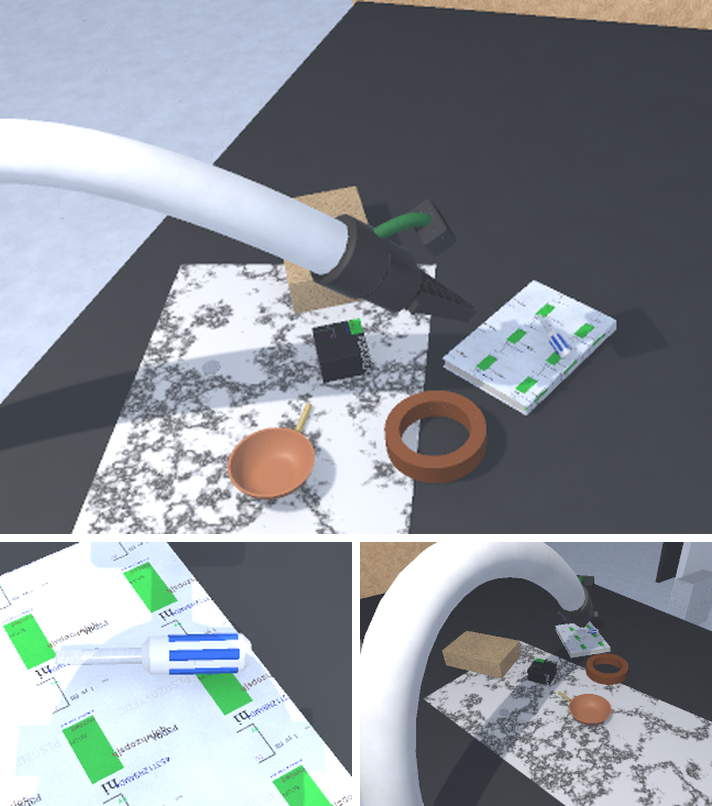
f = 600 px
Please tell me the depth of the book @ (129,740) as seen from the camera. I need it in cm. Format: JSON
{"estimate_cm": 21.6}
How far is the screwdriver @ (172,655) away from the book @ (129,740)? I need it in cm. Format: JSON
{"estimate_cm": 3.5}
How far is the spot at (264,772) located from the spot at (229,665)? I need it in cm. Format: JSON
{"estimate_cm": 4.2}
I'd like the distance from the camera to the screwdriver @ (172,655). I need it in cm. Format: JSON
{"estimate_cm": 22.0}
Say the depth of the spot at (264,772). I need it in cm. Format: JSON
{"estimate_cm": 21.1}
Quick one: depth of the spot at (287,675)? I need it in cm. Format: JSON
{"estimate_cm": 25.1}
